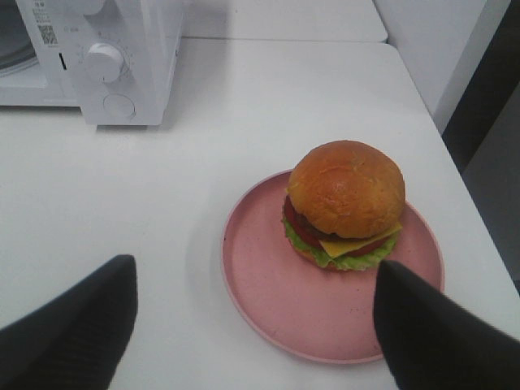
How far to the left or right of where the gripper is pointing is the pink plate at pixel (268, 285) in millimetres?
right by 11 mm

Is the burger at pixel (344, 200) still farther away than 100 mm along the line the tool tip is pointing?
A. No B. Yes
B.

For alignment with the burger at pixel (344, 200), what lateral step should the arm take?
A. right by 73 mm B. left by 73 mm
A.

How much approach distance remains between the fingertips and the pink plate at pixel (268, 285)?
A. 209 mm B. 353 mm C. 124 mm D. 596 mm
A.

